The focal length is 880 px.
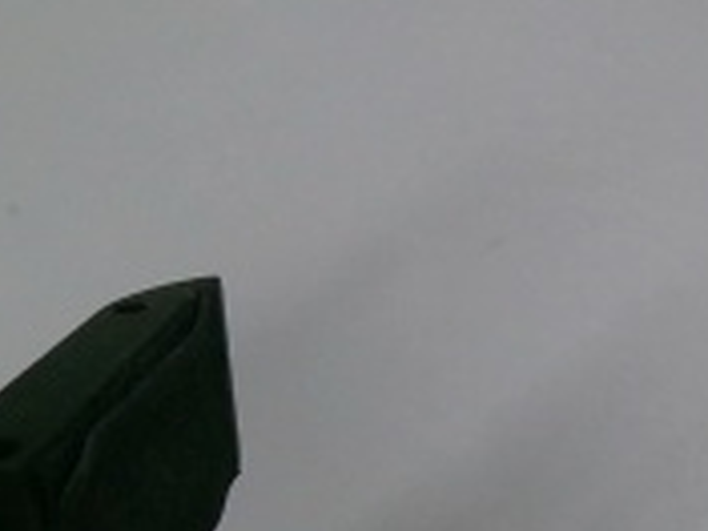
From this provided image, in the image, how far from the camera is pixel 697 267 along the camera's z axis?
0.218m

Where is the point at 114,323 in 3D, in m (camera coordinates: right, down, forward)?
(-0.023, 0.006, 0.091)

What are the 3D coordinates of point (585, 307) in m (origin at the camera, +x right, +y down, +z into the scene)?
(0.057, 0.010, 0.211)

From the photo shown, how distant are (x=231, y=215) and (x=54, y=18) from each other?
74mm

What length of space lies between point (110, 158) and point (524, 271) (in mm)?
103

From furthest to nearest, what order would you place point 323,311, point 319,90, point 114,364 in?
point 319,90, point 323,311, point 114,364

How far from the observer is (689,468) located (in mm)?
190

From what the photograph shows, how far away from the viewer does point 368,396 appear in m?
0.197

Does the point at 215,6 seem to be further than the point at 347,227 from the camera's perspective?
Yes

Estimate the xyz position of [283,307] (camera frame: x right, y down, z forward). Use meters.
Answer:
(-0.015, 0.010, 0.208)

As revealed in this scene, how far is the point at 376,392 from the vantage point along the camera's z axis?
19.8 centimetres

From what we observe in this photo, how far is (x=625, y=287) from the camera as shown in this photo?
0.214 meters

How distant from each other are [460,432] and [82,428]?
0.129 metres

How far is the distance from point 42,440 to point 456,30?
0.678ft

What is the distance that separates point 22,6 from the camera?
0.248 m

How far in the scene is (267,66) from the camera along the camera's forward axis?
243 mm

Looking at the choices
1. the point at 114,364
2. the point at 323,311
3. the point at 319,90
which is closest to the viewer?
the point at 114,364

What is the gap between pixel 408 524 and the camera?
7.19 inches

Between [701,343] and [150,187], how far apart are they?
5.49 inches

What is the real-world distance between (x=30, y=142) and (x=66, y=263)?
0.035 metres

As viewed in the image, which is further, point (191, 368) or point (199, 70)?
point (199, 70)

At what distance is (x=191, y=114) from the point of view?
0.234 m

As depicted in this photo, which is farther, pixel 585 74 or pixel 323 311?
pixel 585 74
